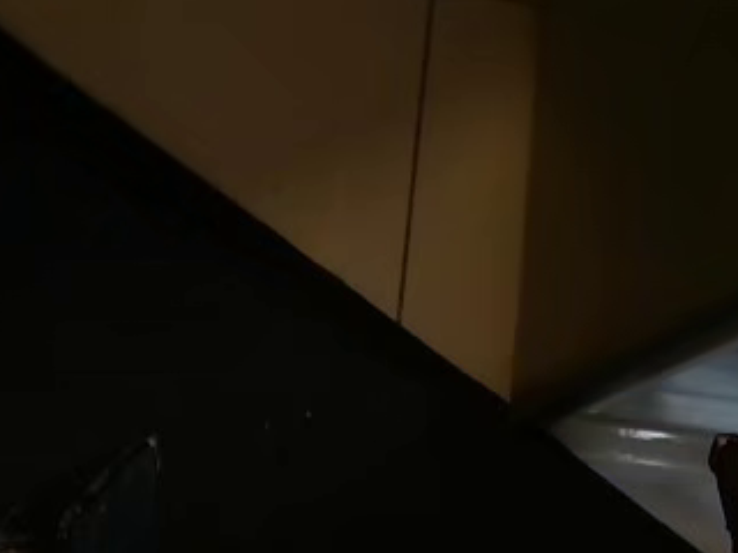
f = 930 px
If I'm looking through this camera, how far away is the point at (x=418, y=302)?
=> roughly 0.636 m
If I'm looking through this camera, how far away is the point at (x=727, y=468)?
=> roughly 0.108 m
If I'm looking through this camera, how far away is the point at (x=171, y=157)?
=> roughly 0.636 m
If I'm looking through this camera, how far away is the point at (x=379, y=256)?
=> roughly 0.643 m
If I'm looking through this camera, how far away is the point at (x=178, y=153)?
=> roughly 0.648 m
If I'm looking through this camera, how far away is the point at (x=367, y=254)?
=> roughly 0.643 m
